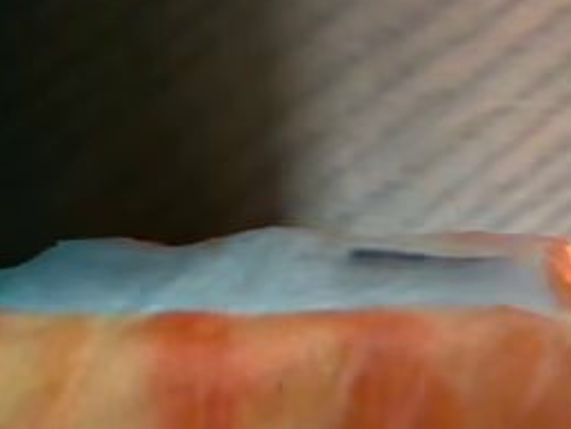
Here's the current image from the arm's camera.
Input: How far away does point (x=207, y=25) sit from the point where this was shot, in centimeters? Return JSON.
Output: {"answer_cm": 8.4}
Input: Range to point (x=165, y=192), in centimeters? Return JSON.
Output: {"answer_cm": 8.6}
Input: How far from point (x=34, y=23) is point (x=376, y=170), in centimeters? Return JSON.
Output: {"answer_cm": 4.3}
Input: Find the real distance, not the image one, between point (x=274, y=130) and point (x=67, y=247). Give it in centimeters. Return JSON.
Output: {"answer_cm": 2.8}
Input: Would you say point (x=407, y=161) sits under 7 centimetres away from the camera? Return JSON.
Output: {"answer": false}
Input: Tell me the distance between point (x=407, y=161) and point (x=165, y=192). Give it in centimeters. Return JSON.
Output: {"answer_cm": 3.1}
Input: What is the depth value of point (x=67, y=247), in centimeters? Return JSON.
Output: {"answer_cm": 8.1}
Input: point (x=376, y=170) further than 20 centimetres from cam
Return JSON.
Output: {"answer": false}
